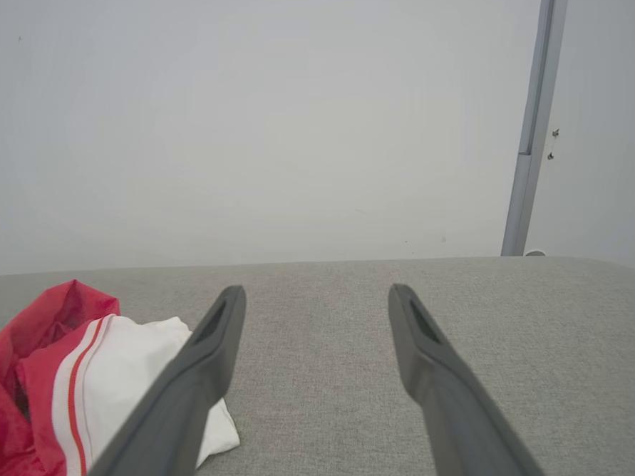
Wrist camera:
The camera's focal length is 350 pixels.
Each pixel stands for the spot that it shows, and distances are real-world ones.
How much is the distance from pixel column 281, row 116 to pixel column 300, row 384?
0.430 meters
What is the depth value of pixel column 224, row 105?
0.568 meters
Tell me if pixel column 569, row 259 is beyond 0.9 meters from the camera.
no
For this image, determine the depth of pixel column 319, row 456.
0.233 meters
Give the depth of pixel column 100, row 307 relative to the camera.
0.296 meters
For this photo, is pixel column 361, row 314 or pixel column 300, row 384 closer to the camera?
pixel column 300, row 384
